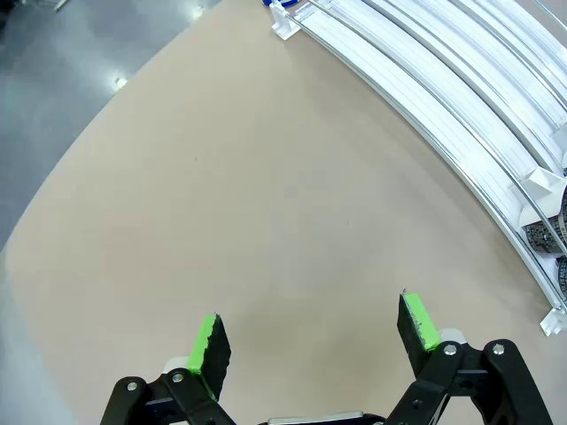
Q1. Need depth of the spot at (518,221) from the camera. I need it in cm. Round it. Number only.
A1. 21

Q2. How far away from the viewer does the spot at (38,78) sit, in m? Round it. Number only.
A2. 1.65

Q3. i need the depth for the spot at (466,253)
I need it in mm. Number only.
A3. 220

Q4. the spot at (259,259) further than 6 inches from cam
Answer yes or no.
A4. yes

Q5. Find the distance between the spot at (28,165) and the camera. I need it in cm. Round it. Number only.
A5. 154

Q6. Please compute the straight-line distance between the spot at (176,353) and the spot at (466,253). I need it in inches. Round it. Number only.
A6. 10

